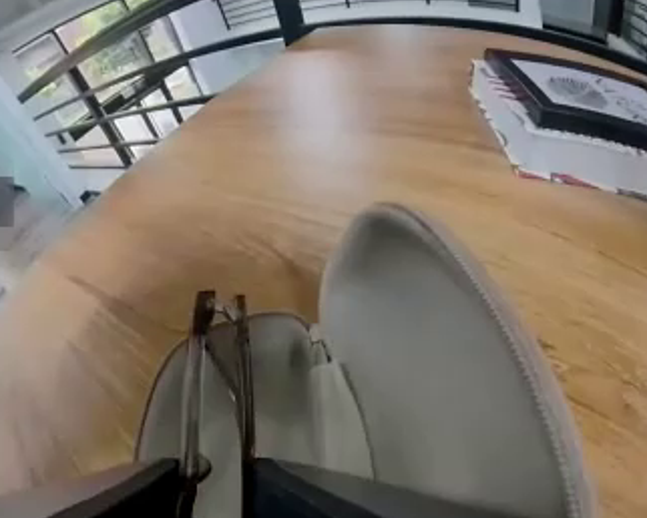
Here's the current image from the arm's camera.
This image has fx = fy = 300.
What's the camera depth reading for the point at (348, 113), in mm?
321
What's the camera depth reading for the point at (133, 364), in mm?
152
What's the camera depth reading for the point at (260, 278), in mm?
187
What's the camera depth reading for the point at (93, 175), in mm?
1967
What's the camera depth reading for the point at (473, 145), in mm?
260
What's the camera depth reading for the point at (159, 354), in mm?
155
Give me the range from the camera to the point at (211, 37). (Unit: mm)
6034
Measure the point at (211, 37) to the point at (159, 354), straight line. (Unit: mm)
8135
